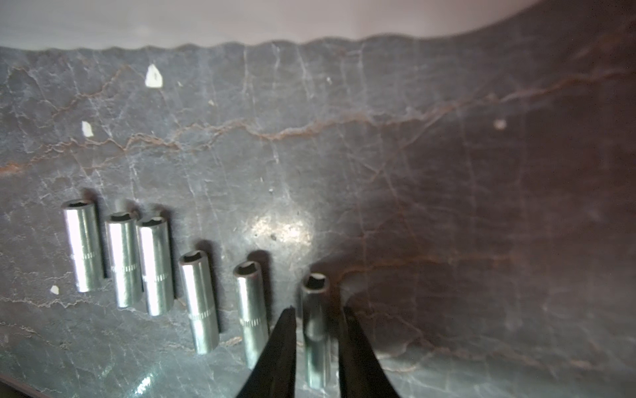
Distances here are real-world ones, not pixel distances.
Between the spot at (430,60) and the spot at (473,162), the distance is 3.2cm.
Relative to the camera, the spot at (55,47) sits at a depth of 10.0cm.
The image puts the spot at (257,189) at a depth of 9.2cm.
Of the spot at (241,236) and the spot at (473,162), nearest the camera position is the spot at (473,162).
